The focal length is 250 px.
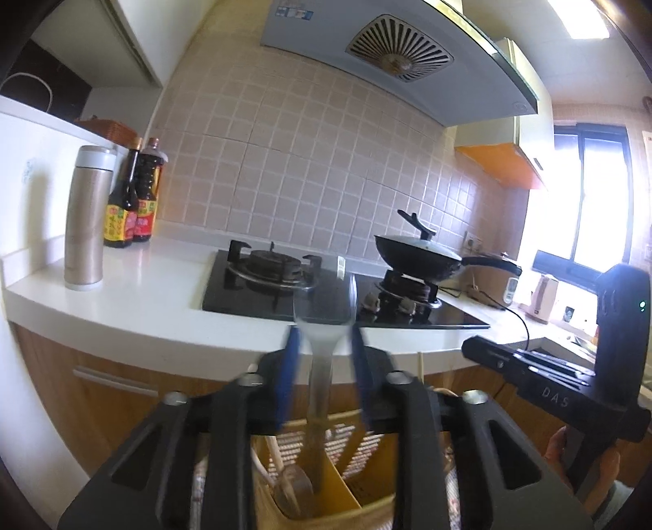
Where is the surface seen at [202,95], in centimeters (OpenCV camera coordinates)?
(-40.7, -57.4, 60.2)

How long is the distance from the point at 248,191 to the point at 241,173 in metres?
0.066

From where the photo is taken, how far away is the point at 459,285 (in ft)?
3.815

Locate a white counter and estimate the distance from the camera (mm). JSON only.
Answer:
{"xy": [142, 294], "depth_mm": 292}

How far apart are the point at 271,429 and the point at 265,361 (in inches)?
1.13

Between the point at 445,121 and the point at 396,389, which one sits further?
the point at 445,121

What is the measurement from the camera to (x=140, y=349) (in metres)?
0.213

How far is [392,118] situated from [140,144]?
2.901 ft

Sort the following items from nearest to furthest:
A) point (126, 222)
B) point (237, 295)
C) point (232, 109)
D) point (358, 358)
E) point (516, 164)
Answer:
point (358, 358) < point (237, 295) < point (126, 222) < point (232, 109) < point (516, 164)

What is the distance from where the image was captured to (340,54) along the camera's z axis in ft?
2.121

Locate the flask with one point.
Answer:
[85,215]

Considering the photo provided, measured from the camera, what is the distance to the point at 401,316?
0.507m

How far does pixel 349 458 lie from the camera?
0.179m

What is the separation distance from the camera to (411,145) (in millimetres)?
909

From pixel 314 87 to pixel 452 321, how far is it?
873 millimetres

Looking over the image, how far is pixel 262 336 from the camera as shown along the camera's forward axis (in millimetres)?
298

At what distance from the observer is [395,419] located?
0.063m

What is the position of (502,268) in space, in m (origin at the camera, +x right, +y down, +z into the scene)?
(0.393, -0.003, 0.458)

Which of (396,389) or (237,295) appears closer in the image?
(396,389)
